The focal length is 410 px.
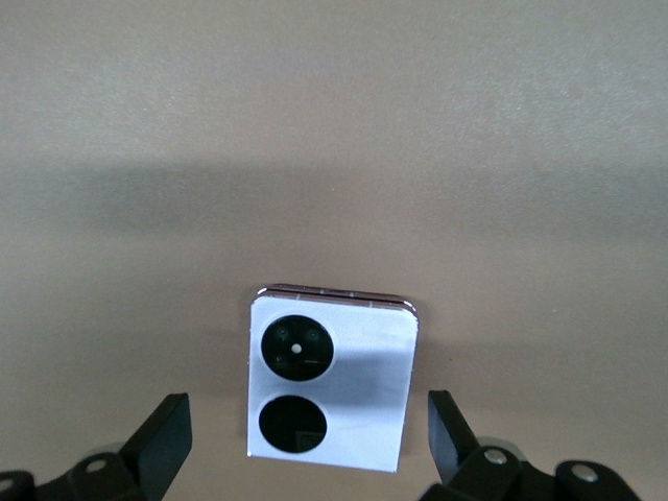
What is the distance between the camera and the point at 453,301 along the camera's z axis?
0.594ft

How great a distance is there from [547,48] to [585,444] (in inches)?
7.07

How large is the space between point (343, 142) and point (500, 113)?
0.210 ft

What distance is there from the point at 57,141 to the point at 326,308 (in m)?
0.141

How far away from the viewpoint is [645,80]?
0.154m

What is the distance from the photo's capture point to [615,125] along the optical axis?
0.521 ft

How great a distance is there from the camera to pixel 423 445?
0.655 ft

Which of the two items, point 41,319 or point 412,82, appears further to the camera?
point 41,319

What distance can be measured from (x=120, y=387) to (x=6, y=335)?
2.50 inches

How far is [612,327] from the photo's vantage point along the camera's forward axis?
7.01 inches

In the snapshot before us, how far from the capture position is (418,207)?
17.3 cm

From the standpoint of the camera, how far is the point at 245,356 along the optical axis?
196 mm

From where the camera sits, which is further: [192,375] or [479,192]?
[192,375]

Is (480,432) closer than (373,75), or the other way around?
(373,75)

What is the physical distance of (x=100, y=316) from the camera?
197 millimetres

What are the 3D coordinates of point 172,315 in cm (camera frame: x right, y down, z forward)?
(-7.9, 3.1, 19.4)

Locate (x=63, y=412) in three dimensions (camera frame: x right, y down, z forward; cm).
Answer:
(-14.5, 8.5, 21.3)

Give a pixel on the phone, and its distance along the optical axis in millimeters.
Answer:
(331, 381), 177 millimeters
